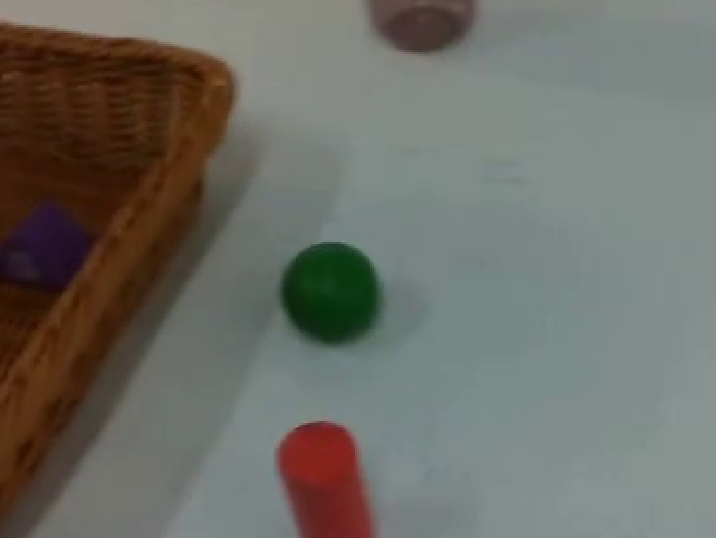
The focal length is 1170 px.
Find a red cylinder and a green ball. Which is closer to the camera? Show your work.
Red cylinder: pixel (315, 458), depth ≈ 41.3 cm
Green ball: pixel (333, 291), depth ≈ 50.8 cm
Compare the depths: 41.3 < 50.8
Closer to the camera: red cylinder
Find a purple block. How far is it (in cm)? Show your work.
Location: (43, 256)
Edges: (16, 283), (74, 221)
Size in the image = √((74 - 16)² + (283 - 221)²) = 85 px
Real size ≈ 3.9 cm
Distance from the camera = focal length × real size / size in the image = 1170 × 3.9 / 85 = 53.7 cm
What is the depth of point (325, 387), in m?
0.52
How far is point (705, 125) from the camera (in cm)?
62.5
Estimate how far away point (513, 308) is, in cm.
54.2
